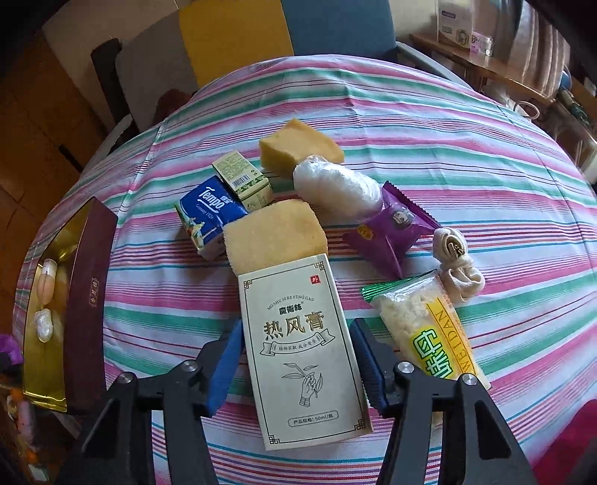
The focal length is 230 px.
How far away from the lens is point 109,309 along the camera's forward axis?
0.188m

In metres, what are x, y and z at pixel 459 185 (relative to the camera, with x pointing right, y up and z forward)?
(0.169, 0.078, 0.186)

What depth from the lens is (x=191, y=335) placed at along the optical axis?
0.544 ft

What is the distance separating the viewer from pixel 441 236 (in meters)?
0.133

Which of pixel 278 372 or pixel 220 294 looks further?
pixel 220 294

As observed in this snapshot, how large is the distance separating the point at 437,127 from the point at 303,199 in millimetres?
228

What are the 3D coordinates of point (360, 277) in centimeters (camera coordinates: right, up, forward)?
(4.7, -1.2, 16.6)

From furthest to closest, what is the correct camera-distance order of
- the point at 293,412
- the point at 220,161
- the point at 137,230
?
the point at 137,230 → the point at 220,161 → the point at 293,412

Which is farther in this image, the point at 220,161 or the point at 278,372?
the point at 220,161

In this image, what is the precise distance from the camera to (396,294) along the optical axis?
0.132 metres

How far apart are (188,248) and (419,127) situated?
311 mm

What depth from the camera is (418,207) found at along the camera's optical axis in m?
0.149

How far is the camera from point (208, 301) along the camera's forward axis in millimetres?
178

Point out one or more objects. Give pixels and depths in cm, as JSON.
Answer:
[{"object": "striped tablecloth", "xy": [466, 168], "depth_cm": 19.3}, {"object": "white carton", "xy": [302, 347], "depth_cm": 10.0}]

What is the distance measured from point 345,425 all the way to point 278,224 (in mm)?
129

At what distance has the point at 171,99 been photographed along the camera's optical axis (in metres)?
0.618

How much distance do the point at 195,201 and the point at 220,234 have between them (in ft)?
0.168

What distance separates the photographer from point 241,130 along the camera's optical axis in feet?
0.926
